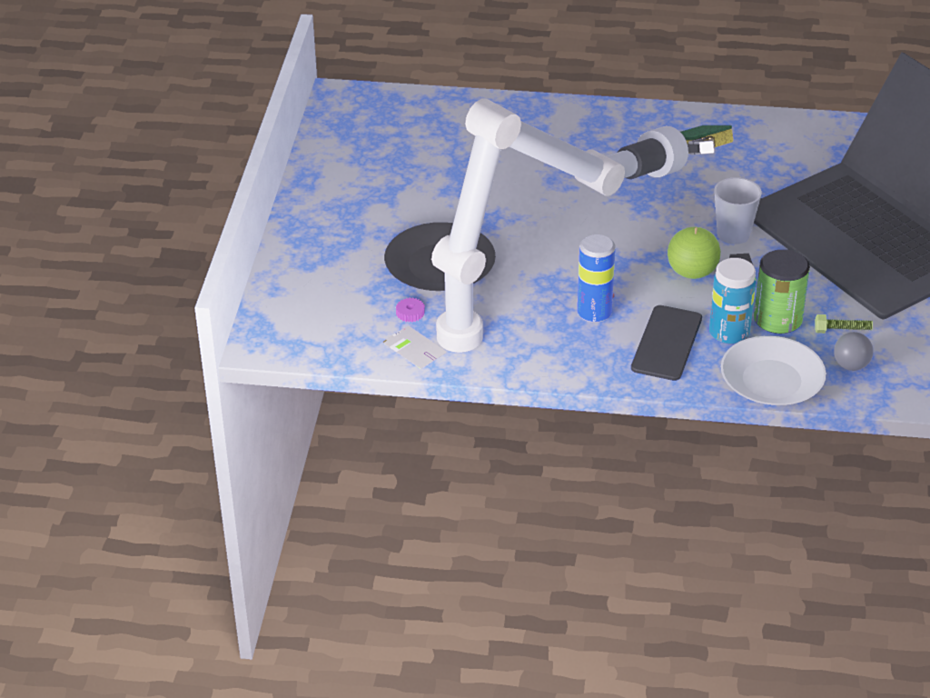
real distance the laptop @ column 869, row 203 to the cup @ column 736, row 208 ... 0.26 m
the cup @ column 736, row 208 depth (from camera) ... 3.03 m
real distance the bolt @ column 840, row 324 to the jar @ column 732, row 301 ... 0.19 m
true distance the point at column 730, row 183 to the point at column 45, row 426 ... 1.45 m
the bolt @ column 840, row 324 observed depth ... 2.92 m
